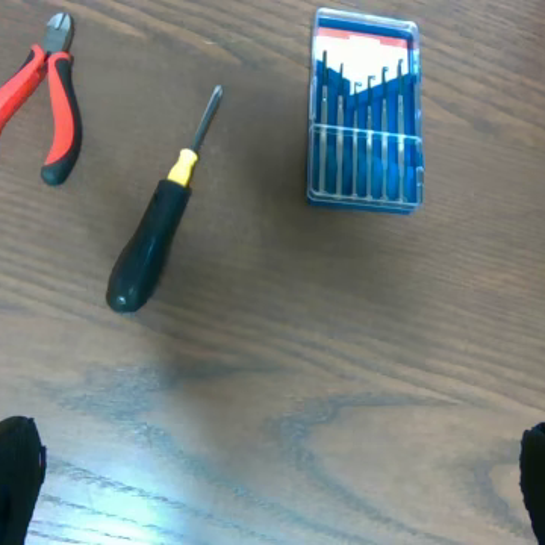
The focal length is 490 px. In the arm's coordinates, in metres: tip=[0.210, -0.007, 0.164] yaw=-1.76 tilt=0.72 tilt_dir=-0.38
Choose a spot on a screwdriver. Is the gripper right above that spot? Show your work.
Screwdriver: pixel (137, 271)
Spot straight below the gripper: (227, 416)
Offset right in the image ≈ -0.052 m
Offset up in the image ≈ 0.074 m
Image right, in the arm's axes = (cos(yaw), sin(yaw)) = (cos(-1.76), sin(-1.76)) = (-0.188, -0.982)
Image up, in the arm's axes = (-sin(yaw), cos(yaw)) = (0.982, -0.188)
Move = offset right × image right + offset up × image up = -0.052 × (-0.188, -0.982) + 0.074 × (0.982, -0.188) = (0.082, 0.037) m
New position = tip + move = (0.210, -0.007) + (0.082, 0.037) = (0.292, 0.030) m
Length of the move = √(0.082² + 0.037²) = 0.090 m
Lined up (within 0.02 m)? 0.090 ≥ 0.02, so no
